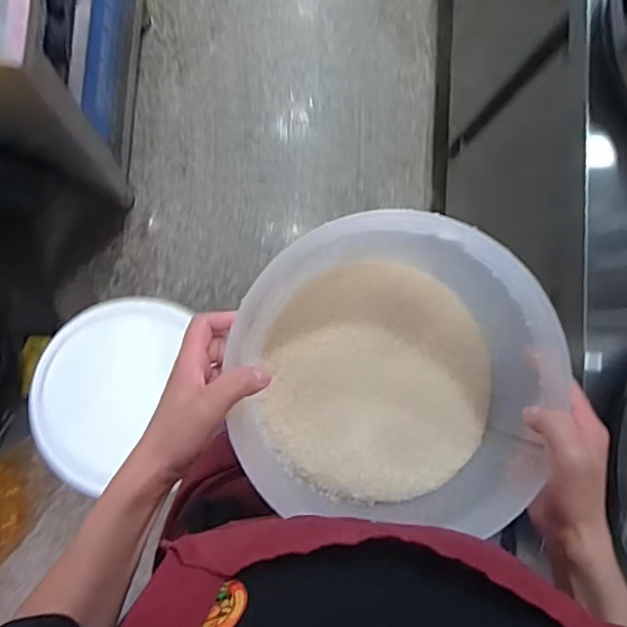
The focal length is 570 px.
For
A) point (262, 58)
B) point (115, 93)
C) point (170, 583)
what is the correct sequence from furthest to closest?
point (262, 58) > point (115, 93) > point (170, 583)

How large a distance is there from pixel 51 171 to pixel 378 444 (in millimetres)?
874

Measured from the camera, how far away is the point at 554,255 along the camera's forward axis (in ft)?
2.635

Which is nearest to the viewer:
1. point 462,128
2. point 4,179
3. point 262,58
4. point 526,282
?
point 526,282

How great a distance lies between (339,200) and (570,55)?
76.5 centimetres

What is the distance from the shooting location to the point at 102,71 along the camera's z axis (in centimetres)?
104.2

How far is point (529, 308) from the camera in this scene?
1.474 ft

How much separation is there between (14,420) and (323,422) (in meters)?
0.719

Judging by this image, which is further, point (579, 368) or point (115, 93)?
point (115, 93)

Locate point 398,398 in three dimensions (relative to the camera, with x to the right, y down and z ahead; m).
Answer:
(0.082, 0.082, 0.551)

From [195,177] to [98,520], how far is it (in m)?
1.176

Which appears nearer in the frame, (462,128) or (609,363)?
(609,363)

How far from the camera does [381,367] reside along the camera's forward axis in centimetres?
55.1

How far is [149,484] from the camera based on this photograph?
40.7 cm

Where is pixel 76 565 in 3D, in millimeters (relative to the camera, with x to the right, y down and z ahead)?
(-161, 171, 388)

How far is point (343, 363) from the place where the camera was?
1.804 ft

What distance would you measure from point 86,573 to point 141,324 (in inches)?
28.49

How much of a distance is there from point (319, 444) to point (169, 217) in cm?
104.0

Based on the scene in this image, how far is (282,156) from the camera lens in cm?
147.3

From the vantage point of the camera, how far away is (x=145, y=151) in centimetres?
143.4

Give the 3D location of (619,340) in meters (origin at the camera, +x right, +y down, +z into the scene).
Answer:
(0.379, 0.033, 0.705)

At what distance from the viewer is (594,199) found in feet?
2.394

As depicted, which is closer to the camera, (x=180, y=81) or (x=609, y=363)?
(x=609, y=363)
